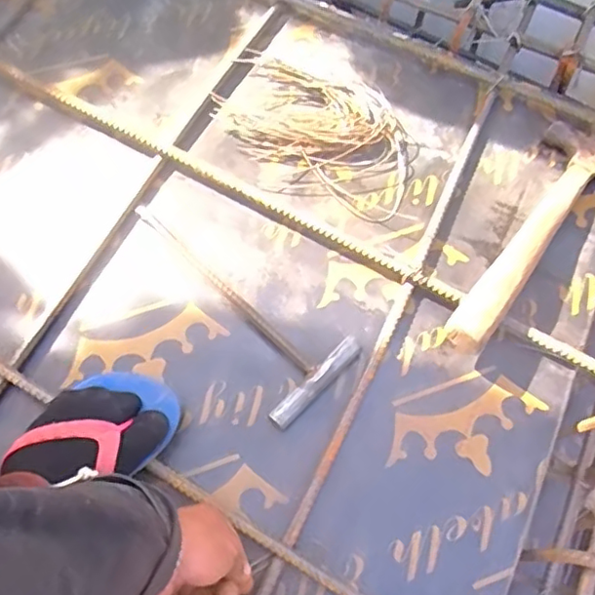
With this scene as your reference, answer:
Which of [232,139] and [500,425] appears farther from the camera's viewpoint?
[232,139]

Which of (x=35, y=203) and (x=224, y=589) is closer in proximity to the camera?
(x=224, y=589)

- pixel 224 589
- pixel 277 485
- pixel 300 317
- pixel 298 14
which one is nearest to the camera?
pixel 224 589

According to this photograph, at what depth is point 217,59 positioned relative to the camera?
763 millimetres

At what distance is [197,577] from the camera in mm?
434

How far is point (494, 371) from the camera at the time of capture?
2.029 feet

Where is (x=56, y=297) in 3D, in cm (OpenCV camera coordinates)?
(-25.5, -0.1, 63.3)

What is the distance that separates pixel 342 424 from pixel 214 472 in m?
0.132

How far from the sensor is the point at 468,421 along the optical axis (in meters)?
0.599

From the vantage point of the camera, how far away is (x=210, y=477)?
57.4 centimetres

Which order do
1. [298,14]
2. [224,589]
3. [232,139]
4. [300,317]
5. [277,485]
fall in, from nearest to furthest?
[224,589] → [277,485] → [300,317] → [232,139] → [298,14]

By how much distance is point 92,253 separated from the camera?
657 mm

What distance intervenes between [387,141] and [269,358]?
11.58 inches

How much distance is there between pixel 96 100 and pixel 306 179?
27.6 centimetres

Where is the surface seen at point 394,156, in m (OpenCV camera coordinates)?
(0.114, -0.166, 0.708)

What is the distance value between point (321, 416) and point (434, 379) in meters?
0.123

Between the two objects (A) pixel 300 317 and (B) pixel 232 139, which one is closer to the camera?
(A) pixel 300 317

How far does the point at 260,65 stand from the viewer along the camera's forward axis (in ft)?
2.463

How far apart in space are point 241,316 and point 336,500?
0.209 m

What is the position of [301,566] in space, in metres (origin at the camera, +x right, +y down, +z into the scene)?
(0.004, 0.236, 0.528)

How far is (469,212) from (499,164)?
7.7cm

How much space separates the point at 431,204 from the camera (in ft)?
2.268

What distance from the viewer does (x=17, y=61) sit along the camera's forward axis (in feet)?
2.483
